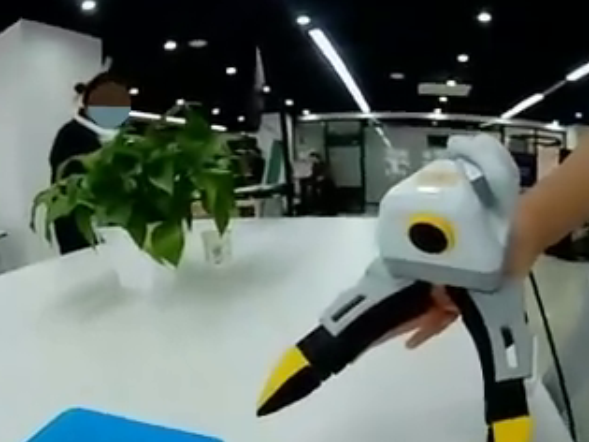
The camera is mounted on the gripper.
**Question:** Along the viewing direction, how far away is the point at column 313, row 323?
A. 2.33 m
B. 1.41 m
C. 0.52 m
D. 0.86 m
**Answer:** C

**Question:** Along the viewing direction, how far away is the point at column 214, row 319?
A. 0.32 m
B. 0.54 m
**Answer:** B

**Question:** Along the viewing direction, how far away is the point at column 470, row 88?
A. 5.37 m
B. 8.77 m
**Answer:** A

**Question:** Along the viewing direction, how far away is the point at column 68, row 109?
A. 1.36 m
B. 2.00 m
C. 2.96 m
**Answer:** C

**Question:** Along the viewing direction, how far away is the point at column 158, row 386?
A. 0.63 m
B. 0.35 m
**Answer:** B

